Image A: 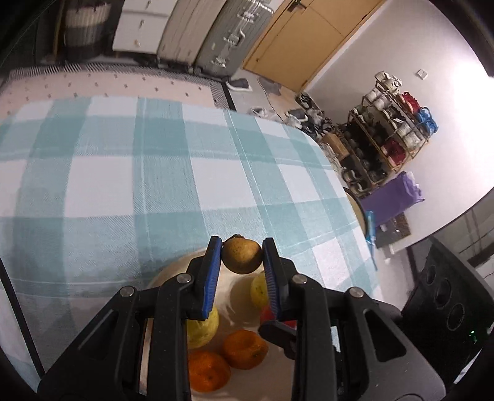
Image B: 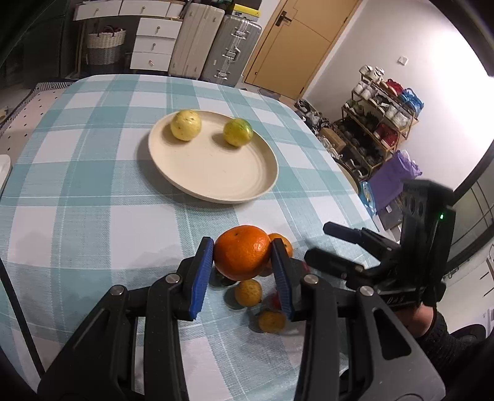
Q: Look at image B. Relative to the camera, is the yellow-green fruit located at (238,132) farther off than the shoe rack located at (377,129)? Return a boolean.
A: false
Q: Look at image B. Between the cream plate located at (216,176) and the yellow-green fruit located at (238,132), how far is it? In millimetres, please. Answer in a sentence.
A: The estimated distance from the cream plate located at (216,176) to the yellow-green fruit located at (238,132) is 93 mm.
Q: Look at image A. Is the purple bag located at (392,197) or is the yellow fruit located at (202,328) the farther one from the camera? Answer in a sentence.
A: Measured from the camera, the farther of the purple bag located at (392,197) and the yellow fruit located at (202,328) is the purple bag.
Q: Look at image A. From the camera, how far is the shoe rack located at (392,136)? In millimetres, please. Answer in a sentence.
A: The distance between the camera and the shoe rack located at (392,136) comes out to 1251 mm.
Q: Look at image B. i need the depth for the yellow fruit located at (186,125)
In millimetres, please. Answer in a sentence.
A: The yellow fruit located at (186,125) appears at a camera distance of 277 mm.
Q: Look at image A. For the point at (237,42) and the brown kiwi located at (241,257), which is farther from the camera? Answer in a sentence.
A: Of the point at (237,42) and the brown kiwi located at (241,257), the one farther from the camera is the point at (237,42).
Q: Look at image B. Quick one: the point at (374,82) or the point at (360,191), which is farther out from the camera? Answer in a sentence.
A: Out of the point at (360,191) and the point at (374,82), the one further from the camera is the point at (374,82).
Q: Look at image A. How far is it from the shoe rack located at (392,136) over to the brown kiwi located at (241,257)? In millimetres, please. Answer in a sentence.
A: A string stretched from the shoe rack located at (392,136) to the brown kiwi located at (241,257) would measure 1851 mm.
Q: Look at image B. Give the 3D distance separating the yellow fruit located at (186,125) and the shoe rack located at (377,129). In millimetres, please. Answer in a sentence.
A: Between the yellow fruit located at (186,125) and the shoe rack located at (377,129), the distance is 1876 mm.
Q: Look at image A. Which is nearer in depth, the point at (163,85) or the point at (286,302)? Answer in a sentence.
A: Depth-wise, of the point at (163,85) and the point at (286,302), the nearer is the point at (286,302).
